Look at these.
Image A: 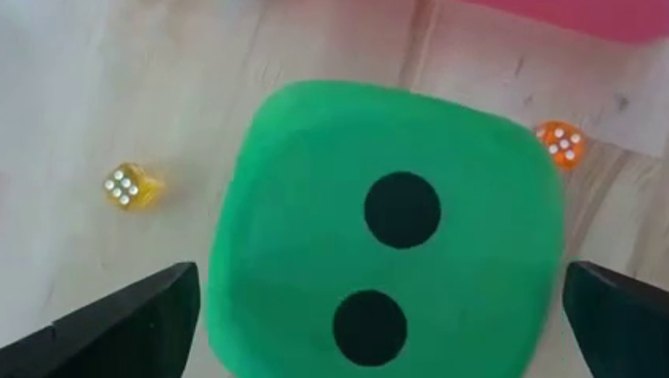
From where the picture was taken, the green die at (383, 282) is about 108 mm away.
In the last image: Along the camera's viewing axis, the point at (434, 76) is 190 mm out.
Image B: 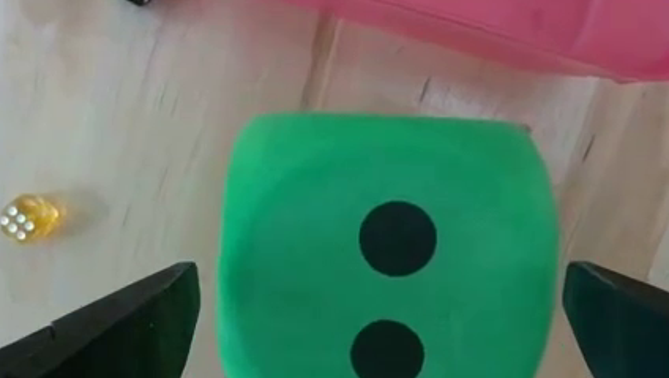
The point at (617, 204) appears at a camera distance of 189 mm.
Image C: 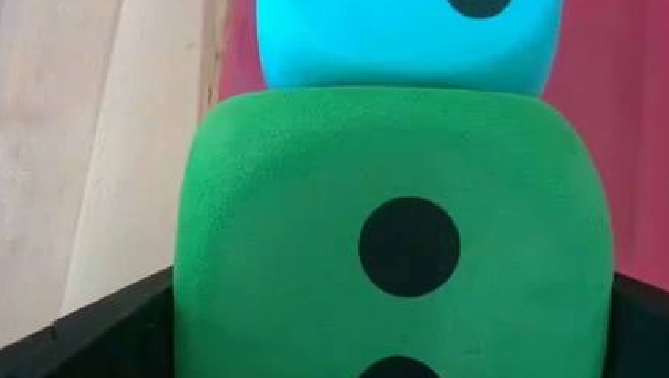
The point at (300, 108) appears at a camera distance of 87 mm.
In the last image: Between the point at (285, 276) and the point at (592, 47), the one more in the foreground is the point at (285, 276).
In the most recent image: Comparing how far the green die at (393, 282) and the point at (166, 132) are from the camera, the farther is the point at (166, 132).
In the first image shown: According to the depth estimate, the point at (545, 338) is 188 mm from the camera.
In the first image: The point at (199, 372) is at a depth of 196 mm.
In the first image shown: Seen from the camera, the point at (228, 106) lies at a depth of 195 mm.
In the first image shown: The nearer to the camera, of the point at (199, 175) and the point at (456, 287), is the point at (456, 287).
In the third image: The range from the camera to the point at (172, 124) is 209 mm.
